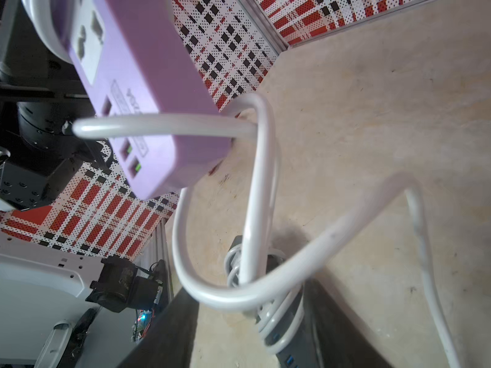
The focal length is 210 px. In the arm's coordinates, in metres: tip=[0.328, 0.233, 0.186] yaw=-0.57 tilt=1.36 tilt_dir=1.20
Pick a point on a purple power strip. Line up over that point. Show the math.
Purple power strip: pixel (141, 77)
Where the gripper would land: (380, 357)
Offset right in the image ≈ 0.019 m, ignoring height (the point only appears left of the landing spot because of the viewpoint)
Offset up in the image ≈ 0.047 m
Image right, in the arm's axes = (cos(yaw), sin(yaw)) = (cos(-0.57), sin(-0.57)) = (0.842, -0.540)
Image up, in the arm's axes = (-sin(yaw), cos(yaw)) = (0.540, 0.842)
Move = offset right × image right + offset up × image up = 0.019 × (0.842, -0.540) + 0.047 × (0.540, 0.842) = (0.041, 0.029) m
Target = tip + move = (0.328, 0.233) + (0.041, 0.029) = (0.369, 0.262) m
Distance to move = √(0.041² + 0.029²) = 0.050 m
Already lined up (within 0.02 m)? 0.050 ≥ 0.02, so no
